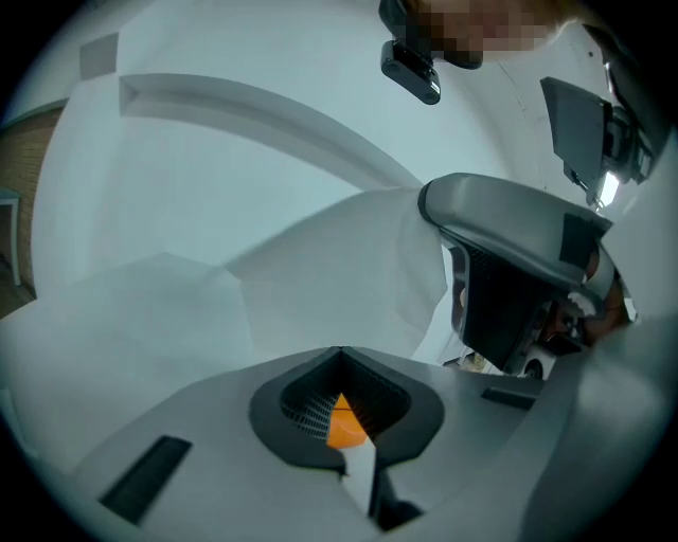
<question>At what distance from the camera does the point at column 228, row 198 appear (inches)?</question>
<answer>22.3</answer>
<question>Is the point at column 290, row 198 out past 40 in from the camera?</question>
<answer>no</answer>
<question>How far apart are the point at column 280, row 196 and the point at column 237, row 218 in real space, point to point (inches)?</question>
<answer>8.3</answer>
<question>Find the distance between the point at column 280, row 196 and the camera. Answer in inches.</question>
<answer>25.8</answer>
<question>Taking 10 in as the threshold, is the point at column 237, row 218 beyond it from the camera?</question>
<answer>yes</answer>
